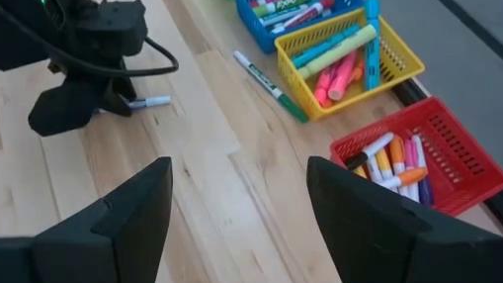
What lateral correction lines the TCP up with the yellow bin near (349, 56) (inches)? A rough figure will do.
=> 7 in right, more or less.
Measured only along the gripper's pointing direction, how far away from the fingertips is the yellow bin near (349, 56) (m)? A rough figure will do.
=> 0.33 m forward.
